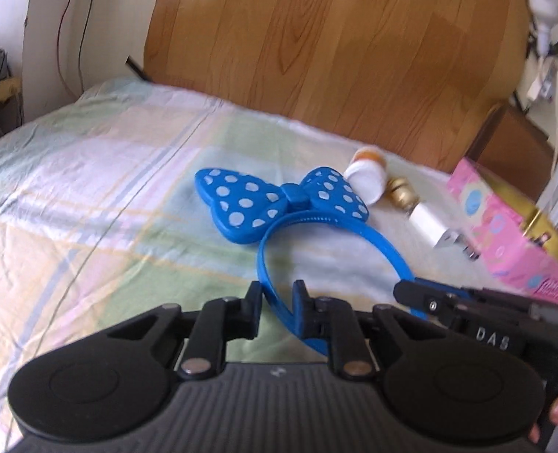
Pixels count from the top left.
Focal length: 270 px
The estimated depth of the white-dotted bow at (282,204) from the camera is 8.6 inches.
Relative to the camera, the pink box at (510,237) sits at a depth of 10.9 inches.
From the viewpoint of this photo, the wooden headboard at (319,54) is 15.9 inches away.
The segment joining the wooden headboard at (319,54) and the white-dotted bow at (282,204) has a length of 13.5 inches.
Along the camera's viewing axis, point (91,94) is 15.1 inches out.
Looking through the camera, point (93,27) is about 13.5 inches away.
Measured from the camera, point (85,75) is 15.9 inches away.
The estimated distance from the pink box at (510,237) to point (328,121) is 14.8 inches.
